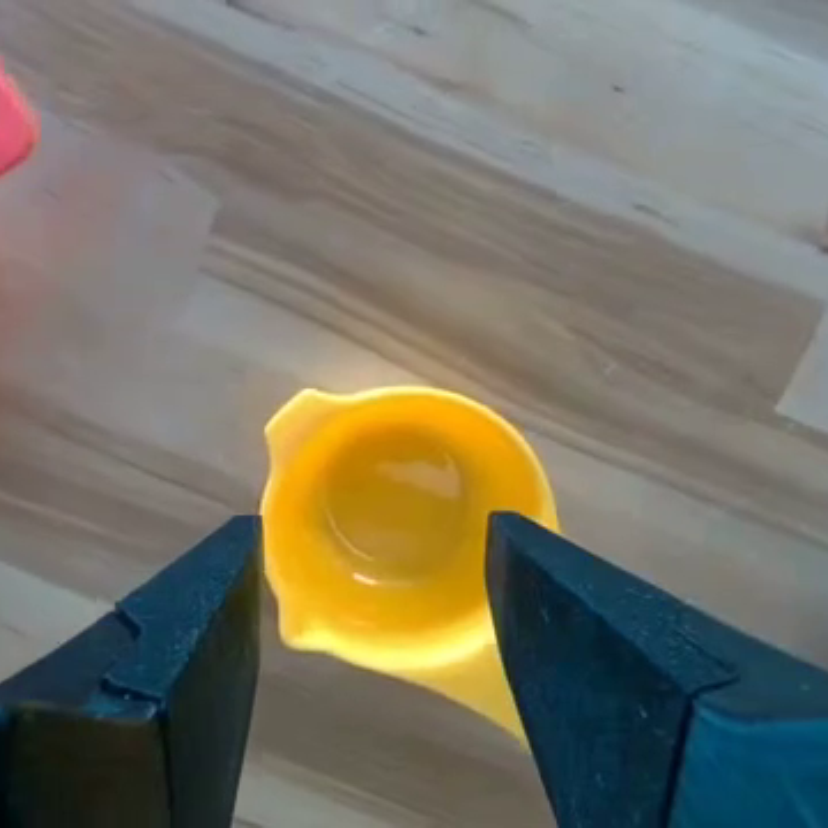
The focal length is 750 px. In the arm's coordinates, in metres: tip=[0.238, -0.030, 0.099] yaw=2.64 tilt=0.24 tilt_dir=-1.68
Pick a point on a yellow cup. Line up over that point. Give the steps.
Yellow cup: pixel (399, 461)
Where the gripper would land: (384, 431)
Error right in the picture ≈ 0.005 m
Error up in the picture ≈ -0.009 m
Picture right, in the arm's axes = (cos(yaw), sin(yaw)) = (cos(2.64), sin(2.64)) = (-0.877, 0.481)
Picture up, in the arm's axes = (-sin(yaw), cos(yaw)) = (-0.481, -0.877)
Move = error right × picture right + error up × picture up = 0.005 × (-0.877, 0.481) + (-0.009) × (-0.481, -0.877) = (0.000, 0.010) m
New position = tip + move = (0.238, -0.030) + (0.000, 0.010) = (0.238, -0.020) m
Distance to move = √(0.000² + 0.010²) = 0.010 m
Lined up before moving (within 0.02 m)? 0.010 < 0.02, so yes
